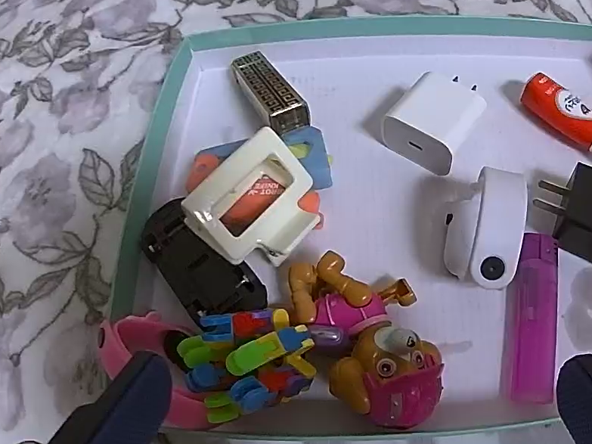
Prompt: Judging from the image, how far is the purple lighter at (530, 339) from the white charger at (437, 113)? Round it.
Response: Around 12 cm, point to point.

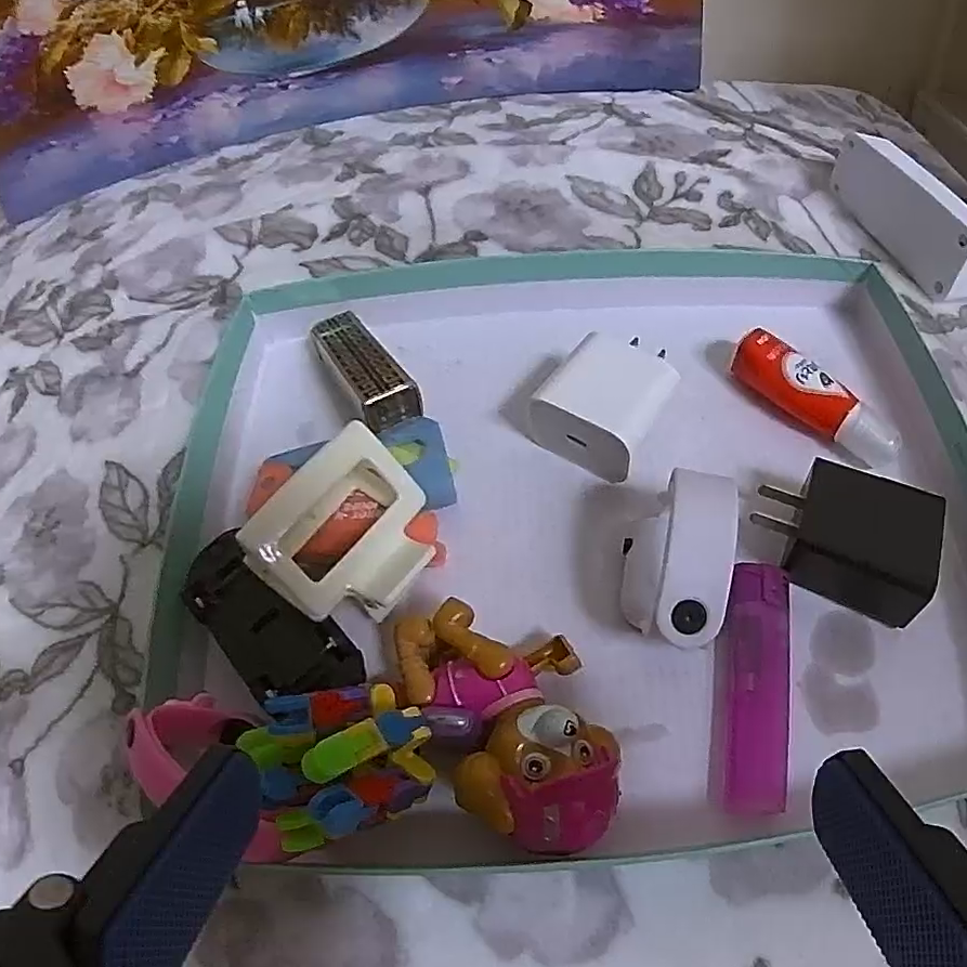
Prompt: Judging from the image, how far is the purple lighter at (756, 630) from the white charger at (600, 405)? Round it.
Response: Around 9 cm, point to point.

